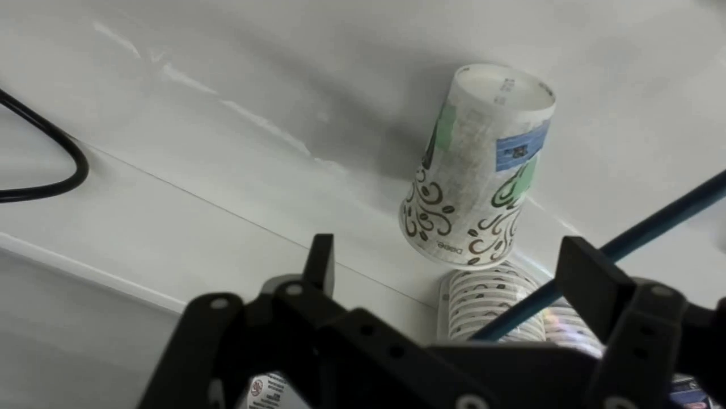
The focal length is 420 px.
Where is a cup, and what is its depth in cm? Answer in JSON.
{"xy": [472, 179], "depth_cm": 24.3}
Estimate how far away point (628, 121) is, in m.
0.28
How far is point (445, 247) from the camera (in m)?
0.28
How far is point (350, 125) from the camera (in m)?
0.31
